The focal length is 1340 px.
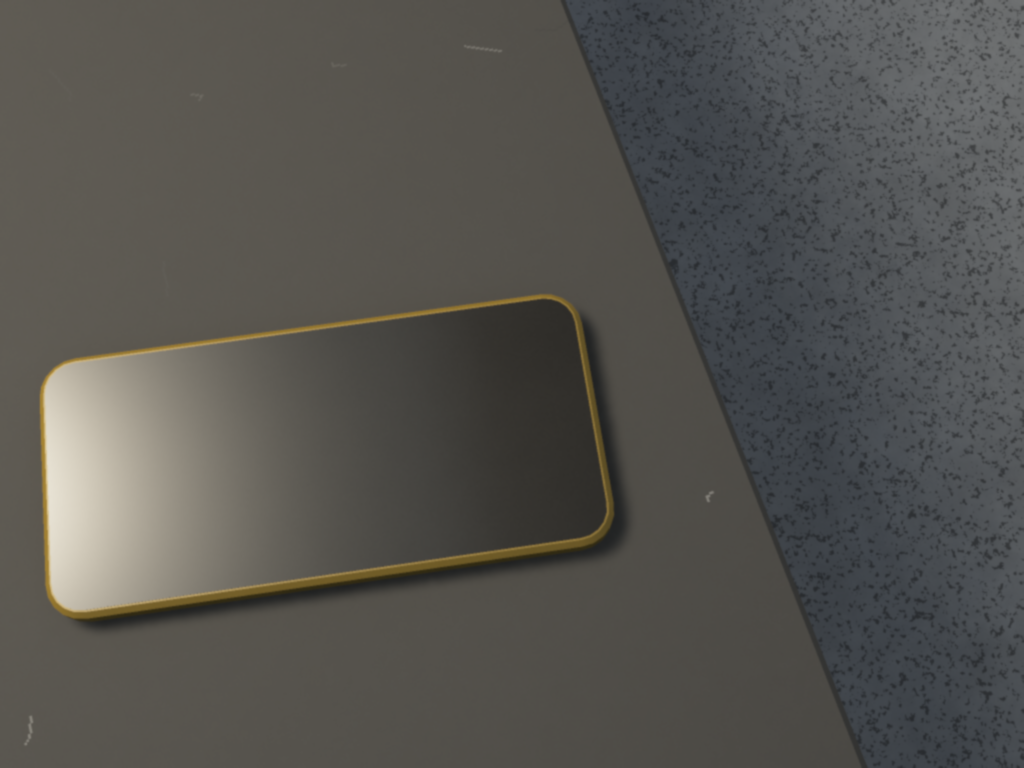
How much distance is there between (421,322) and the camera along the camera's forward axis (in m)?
0.376

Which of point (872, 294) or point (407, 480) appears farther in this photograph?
point (872, 294)

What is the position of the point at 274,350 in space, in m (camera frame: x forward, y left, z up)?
(0.374, 0.066, 0.009)

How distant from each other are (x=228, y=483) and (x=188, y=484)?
11 millimetres

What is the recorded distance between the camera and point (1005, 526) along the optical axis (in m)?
0.981

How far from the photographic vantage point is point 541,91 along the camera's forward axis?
41.0 centimetres

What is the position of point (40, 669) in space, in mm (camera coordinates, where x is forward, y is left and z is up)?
(354, 125, -76)

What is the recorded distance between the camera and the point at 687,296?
104.2 centimetres

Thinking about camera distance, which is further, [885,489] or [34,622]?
[885,489]

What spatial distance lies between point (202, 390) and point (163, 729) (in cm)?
9.1

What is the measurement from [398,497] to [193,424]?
2.38 inches

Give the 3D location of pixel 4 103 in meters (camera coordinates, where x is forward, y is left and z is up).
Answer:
(0.410, 0.156, 0.086)

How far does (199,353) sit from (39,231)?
68 millimetres

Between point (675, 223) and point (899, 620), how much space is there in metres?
0.348

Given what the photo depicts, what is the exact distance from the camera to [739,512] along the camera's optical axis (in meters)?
0.366

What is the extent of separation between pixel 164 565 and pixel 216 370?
0.183ft

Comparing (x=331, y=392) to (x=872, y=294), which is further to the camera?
(x=872, y=294)

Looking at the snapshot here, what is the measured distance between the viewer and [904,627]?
0.957m

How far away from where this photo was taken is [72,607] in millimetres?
351

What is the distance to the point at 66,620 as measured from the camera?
0.358 metres

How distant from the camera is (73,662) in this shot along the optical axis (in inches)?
13.94
